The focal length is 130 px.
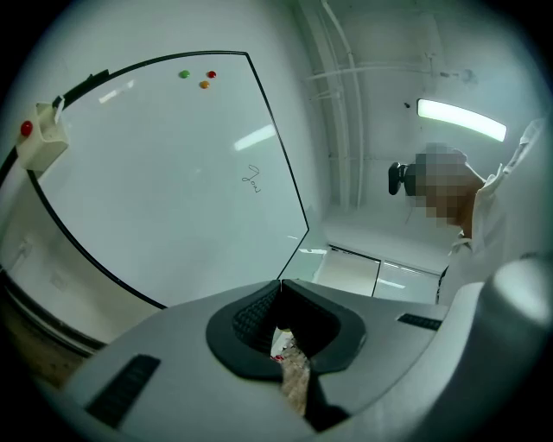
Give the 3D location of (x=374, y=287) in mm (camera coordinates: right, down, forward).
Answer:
(1430, 999, 1522)

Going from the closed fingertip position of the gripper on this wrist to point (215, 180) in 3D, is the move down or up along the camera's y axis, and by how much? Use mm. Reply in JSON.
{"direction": "up", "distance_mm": 189}

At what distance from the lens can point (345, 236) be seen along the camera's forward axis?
7.476 feet

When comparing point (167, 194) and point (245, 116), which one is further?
point (245, 116)

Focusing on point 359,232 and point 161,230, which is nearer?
point 161,230

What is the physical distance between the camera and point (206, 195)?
1.331 ft

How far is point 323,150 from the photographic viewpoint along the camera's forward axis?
198.9 centimetres

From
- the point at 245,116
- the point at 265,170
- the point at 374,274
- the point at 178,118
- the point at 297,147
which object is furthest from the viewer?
the point at 374,274

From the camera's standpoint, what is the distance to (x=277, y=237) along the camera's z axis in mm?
758

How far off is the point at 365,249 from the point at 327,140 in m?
2.039

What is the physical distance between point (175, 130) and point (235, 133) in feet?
0.718

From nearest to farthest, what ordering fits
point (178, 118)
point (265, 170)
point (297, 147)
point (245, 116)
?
point (178, 118) → point (245, 116) → point (265, 170) → point (297, 147)

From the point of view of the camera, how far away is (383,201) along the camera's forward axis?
2.212m

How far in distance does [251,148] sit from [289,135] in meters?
0.924

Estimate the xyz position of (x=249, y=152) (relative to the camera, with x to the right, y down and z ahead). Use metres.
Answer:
(-0.117, -0.281, 0.505)

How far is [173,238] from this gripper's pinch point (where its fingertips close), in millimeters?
403

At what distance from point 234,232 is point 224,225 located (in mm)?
59

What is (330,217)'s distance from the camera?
2.621m

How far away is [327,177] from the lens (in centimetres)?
237.5

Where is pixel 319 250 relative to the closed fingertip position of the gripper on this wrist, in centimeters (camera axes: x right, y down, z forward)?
(65.0, 44.1, 183.9)

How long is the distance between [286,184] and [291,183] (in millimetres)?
50

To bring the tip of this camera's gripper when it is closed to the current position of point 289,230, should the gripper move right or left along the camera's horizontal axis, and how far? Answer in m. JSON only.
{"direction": "right", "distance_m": 0.069}

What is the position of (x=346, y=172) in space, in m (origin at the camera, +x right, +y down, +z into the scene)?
(1.213, -0.831, 2.066)

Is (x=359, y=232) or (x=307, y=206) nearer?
(x=307, y=206)

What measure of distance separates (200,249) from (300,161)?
4.797ft

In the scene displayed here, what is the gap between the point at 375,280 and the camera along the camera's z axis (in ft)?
5.414

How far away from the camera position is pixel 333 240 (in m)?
2.288
